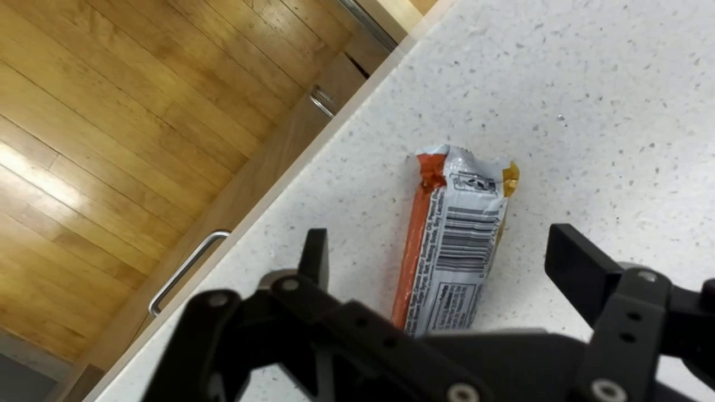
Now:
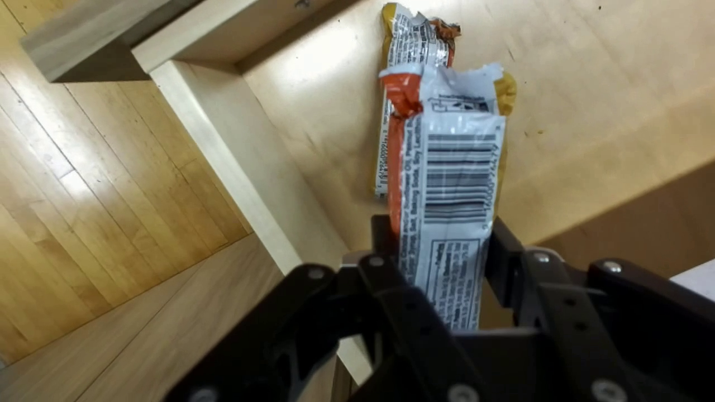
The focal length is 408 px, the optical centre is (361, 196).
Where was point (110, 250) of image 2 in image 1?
[126, 223]
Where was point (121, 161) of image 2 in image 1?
[101, 129]
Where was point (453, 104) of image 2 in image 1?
moved
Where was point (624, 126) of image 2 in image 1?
out of view
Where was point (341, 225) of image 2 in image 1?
out of view
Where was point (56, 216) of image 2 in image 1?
[60, 207]
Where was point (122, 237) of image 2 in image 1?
[132, 205]
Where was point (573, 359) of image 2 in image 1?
on the gripper
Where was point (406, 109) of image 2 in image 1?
moved
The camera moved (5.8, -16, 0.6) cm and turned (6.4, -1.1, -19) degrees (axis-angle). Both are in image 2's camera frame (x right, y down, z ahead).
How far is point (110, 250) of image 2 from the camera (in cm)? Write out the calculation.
Match in image 1: (126, 223)
Lens distortion: small
Without the rotation = (126, 223) rotated by (-6.4, 1.1, 19) degrees = (132, 191)
Shift in y = 191 - 250 = -59 px
Pixels from centre = 191 - 196 = -5 px
Depth = (focal length · move down - pixels from centre · move ahead) / shift = (408 · (-16) - (-5) · 0.6) / (-59) = (-6528 - (-3)) / (-59) = -6525 / (-59) = 110.6 cm
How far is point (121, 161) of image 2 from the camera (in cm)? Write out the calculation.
Match in image 1: (101, 129)
Lens distortion: small
Without the rotation = (101, 129) rotated by (-6.4, 1.1, 19) degrees = (145, 98)
Shift in y = 98 - 161 = -63 px
Pixels from centre = 98 - 196 = -98 px
Depth = (focal length · move down - pixels from centre · move ahead) / shift = (408 · (-16) - (-98) · 0.6) / (-63) = (-6528 - (-58.8)) / (-63) = -6469.2 / (-63) = 102.7 cm
